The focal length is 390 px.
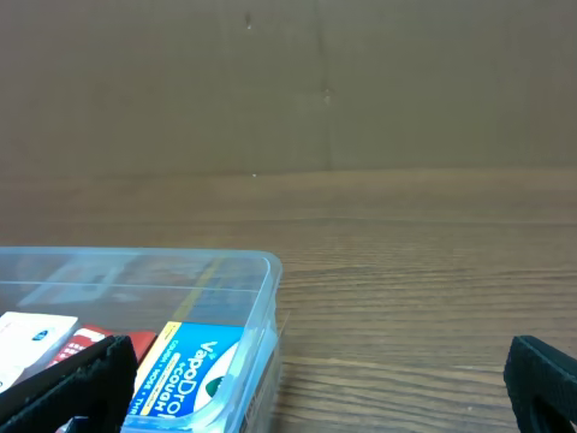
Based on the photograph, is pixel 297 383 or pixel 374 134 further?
pixel 374 134

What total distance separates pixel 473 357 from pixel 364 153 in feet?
1.252

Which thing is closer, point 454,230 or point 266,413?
point 266,413

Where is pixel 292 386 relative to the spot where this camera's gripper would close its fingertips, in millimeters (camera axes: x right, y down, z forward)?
(-3, 94, 199)

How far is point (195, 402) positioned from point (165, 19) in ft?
1.743

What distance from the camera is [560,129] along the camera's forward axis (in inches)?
20.73

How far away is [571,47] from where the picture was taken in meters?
0.476

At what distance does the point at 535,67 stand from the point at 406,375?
453mm

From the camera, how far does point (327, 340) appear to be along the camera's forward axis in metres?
0.327

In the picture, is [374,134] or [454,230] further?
[374,134]

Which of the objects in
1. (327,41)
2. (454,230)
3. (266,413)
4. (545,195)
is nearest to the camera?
(266,413)

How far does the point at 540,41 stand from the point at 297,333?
0.481 m

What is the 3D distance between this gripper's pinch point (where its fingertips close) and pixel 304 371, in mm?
226

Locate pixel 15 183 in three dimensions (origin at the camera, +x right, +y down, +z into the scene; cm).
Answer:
(-52.5, -6.4, 78.2)

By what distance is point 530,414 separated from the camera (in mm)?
80

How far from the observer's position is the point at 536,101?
517 mm

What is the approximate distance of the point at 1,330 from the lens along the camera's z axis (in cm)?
33.0

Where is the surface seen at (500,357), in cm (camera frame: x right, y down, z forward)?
(16.2, 10.8, 28.5)

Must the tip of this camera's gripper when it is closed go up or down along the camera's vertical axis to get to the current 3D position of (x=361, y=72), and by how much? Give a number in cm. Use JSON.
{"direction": "up", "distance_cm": 24.0}

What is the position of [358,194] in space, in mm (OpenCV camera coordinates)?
(101, -32, 550)

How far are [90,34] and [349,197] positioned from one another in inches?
18.33

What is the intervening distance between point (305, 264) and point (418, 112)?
0.300m

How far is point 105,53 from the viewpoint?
620mm

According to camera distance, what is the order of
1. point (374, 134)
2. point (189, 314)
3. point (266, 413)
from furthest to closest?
point (374, 134), point (189, 314), point (266, 413)

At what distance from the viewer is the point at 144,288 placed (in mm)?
329

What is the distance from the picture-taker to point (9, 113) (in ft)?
2.348

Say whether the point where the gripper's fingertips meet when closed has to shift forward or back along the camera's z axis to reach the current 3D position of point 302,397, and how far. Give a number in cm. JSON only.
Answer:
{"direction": "forward", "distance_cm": 18.9}
